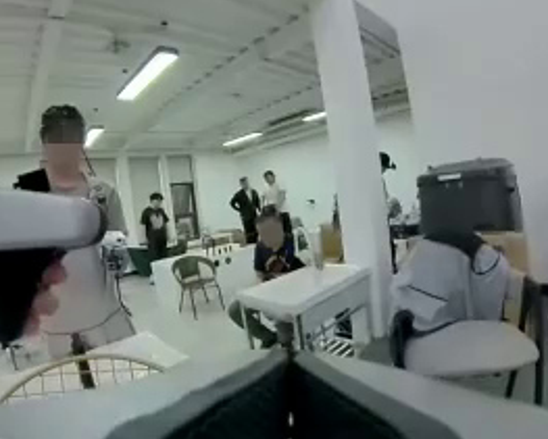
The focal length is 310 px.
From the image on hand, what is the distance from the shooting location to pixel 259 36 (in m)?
2.73

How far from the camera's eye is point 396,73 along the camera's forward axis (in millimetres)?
3982

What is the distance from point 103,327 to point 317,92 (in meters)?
4.28

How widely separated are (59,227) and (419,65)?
2740mm

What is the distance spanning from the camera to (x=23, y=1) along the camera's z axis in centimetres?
152.0

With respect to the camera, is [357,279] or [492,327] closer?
[492,327]

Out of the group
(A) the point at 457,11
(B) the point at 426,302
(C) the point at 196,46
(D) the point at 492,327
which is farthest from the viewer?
(C) the point at 196,46

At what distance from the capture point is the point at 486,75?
73.60 inches

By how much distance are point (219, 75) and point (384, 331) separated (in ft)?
10.05

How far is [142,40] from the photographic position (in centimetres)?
246.0

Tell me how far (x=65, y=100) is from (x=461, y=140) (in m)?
4.30

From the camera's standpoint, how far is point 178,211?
211.95 inches

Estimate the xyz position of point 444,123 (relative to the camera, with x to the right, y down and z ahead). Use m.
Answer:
(1.314, -0.731, 2.153)

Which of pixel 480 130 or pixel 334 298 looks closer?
pixel 334 298

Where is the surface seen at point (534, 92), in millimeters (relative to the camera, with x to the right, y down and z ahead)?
(1784, -856, 1658)

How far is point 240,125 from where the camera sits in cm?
516.6

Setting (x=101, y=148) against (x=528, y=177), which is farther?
(x=101, y=148)

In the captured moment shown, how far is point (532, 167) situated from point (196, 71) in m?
3.39

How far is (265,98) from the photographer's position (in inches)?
181.28

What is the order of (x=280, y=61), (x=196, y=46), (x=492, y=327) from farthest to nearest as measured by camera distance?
1. (x=280, y=61)
2. (x=196, y=46)
3. (x=492, y=327)

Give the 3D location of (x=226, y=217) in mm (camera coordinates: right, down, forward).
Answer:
(-856, -35, 5574)

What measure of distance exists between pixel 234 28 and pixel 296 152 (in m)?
3.13

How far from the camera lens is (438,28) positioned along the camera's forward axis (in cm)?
204.0
